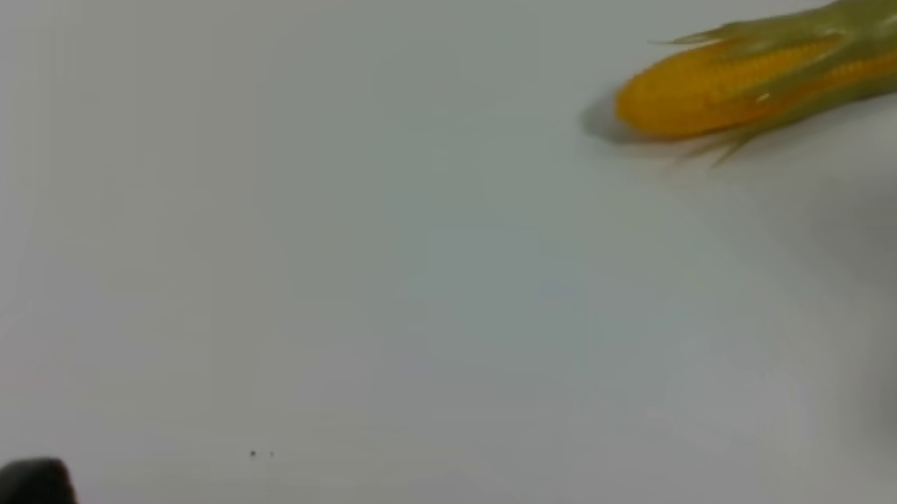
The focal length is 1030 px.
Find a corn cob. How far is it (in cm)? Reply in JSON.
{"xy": [763, 75], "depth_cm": 41.3}
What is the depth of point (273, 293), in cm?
39.2
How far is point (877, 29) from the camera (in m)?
0.425
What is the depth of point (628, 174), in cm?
42.8
